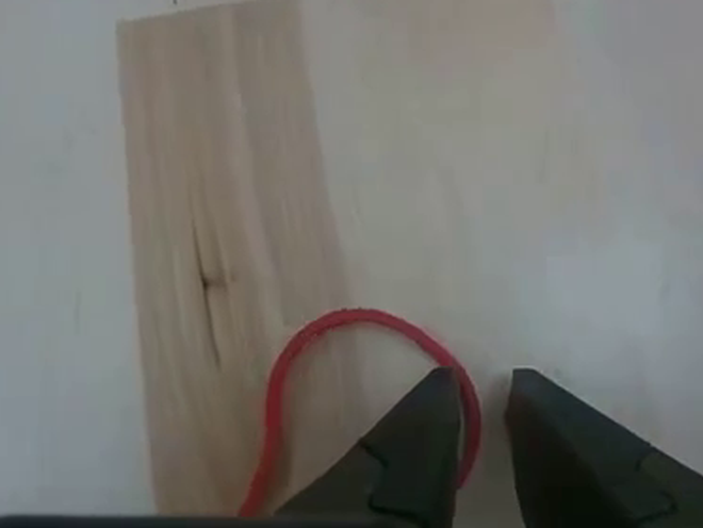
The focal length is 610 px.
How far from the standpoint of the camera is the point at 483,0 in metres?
0.11

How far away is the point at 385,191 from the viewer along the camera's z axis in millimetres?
102

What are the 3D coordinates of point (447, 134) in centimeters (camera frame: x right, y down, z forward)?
(1.6, -2.2, 10.3)

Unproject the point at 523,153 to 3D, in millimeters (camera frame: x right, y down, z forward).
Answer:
(29, -18, 101)

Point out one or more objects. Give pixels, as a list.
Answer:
- red rubber band [357,315]

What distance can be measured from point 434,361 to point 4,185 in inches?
3.00

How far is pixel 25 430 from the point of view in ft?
0.33

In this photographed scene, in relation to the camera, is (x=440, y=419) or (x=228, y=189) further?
(x=228, y=189)

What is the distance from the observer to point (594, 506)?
61 mm

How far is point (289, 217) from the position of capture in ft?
0.34

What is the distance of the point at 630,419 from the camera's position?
0.291 ft

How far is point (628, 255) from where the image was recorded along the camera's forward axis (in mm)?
96

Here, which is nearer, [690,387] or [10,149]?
[690,387]

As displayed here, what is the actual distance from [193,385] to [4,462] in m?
0.03

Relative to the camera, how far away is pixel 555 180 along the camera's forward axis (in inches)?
3.92

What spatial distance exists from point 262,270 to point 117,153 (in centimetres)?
3.2

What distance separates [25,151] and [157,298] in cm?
3.4
